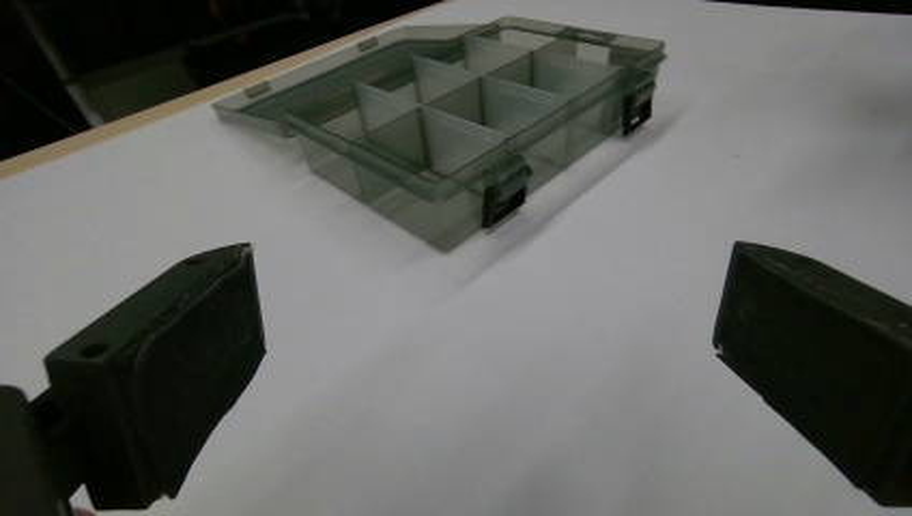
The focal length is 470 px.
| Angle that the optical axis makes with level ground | 41 deg |
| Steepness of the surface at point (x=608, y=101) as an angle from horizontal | 86 deg |
